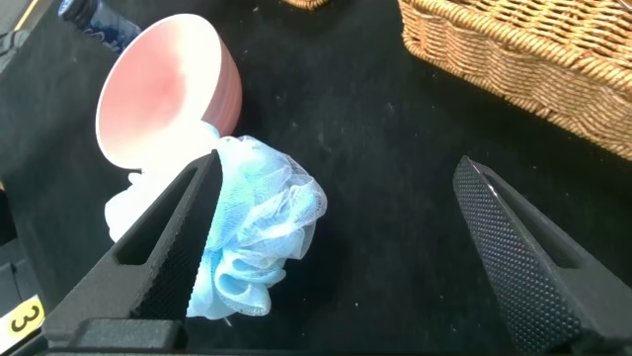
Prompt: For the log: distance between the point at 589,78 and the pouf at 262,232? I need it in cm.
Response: Just about 19.3 centimetres.

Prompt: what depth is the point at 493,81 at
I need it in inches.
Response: Roughly 8.6 inches.

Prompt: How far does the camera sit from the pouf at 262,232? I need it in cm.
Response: Depth: 20.3 centimetres.

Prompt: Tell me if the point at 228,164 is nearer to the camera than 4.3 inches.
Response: No

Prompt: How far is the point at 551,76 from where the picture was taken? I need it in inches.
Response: Roughly 6.9 inches.

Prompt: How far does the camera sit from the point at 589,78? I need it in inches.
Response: It's about 6.2 inches away.

